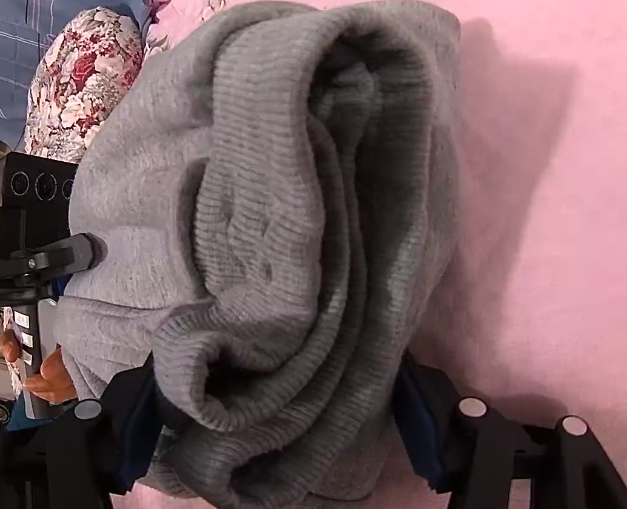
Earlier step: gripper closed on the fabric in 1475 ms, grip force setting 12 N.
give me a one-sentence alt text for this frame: A gripper's black fingers are at a bunched grey garment with ribbed trim on a pink sheet.
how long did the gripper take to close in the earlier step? It took 1475 ms to close on the fabric.
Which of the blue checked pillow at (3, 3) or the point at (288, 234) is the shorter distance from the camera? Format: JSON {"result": "point at (288, 234)"}
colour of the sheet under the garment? light pink
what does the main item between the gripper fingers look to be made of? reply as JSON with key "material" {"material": "knit fabric"}
